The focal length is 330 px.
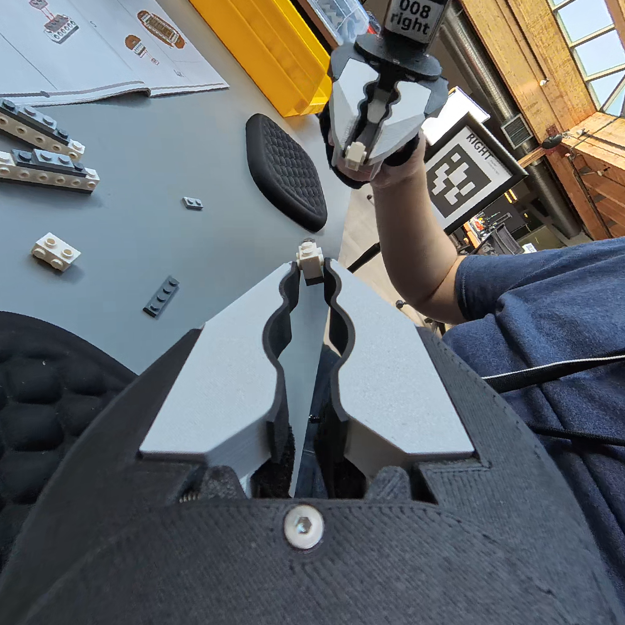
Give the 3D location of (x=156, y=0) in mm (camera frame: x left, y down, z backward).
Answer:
(201, -409, -414)

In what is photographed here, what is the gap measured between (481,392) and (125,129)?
300mm

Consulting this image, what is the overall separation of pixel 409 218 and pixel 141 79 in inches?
12.19

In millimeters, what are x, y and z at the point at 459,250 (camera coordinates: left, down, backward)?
(-2072, -887, -4592)

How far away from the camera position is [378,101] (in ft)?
0.861

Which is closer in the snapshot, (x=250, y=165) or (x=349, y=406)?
(x=349, y=406)

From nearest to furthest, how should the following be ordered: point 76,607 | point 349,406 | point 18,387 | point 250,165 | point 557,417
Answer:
point 76,607 → point 349,406 → point 18,387 → point 557,417 → point 250,165

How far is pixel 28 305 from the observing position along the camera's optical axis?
0.150m

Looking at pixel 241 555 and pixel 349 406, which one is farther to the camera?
pixel 349 406

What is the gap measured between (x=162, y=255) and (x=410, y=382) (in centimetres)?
19.5

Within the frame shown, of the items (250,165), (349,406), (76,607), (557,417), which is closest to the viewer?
(76,607)

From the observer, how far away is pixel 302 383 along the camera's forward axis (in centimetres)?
26.4

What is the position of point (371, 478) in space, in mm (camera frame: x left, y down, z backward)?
(-14, 36, -77)

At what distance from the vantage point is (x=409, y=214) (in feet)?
1.315

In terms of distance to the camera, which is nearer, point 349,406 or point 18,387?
point 349,406

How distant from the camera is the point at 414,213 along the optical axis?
40.2 cm

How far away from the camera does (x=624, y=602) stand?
0.170m

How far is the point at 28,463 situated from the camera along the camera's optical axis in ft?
0.375

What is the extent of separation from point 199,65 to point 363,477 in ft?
1.627

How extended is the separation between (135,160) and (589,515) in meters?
0.371

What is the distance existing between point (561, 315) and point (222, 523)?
33.3cm

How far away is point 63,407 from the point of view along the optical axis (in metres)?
0.128

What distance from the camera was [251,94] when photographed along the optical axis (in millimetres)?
506
